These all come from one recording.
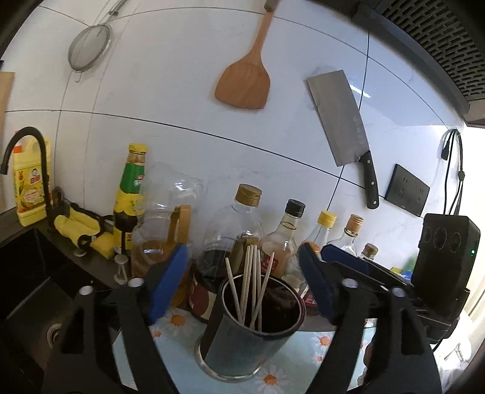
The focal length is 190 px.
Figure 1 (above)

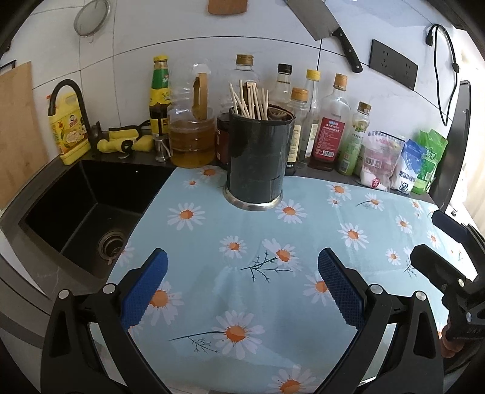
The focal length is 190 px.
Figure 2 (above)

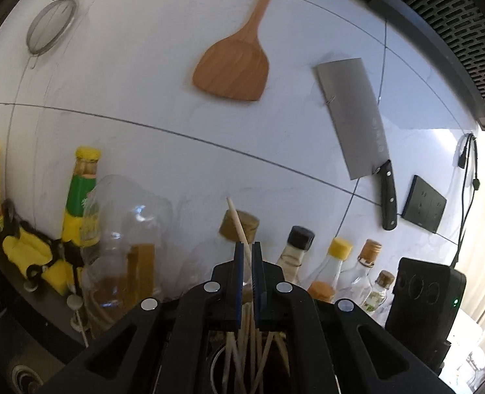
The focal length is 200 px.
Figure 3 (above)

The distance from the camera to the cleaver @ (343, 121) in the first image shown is 12in.
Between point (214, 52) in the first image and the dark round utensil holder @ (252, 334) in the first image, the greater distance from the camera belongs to point (214, 52) in the first image.
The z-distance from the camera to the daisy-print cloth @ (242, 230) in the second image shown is 12in.
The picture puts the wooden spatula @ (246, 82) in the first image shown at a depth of 11in.
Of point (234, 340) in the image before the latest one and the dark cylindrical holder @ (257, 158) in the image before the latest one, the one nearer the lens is point (234, 340) in the image before the latest one.
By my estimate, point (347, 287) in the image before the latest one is 3in from the camera.
